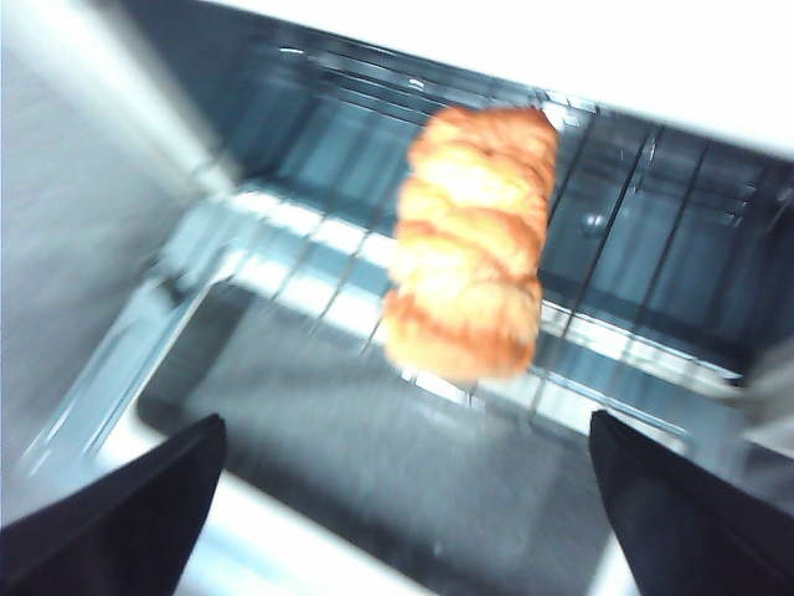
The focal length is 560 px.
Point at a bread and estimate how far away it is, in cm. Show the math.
Pixel: (462, 313)
Endpoints: (454, 379), (482, 111)
Size in pixels = sqrt((482 - 454)**2 + (379 - 111)**2) = 269 px
Actual size ~ 9.4 cm
Distance = focal length * actual size / size in pixels = 560 * 9.4 / 269 = 19.6 cm
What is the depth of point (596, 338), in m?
0.257
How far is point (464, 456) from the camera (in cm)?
27.6
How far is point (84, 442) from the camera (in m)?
0.305
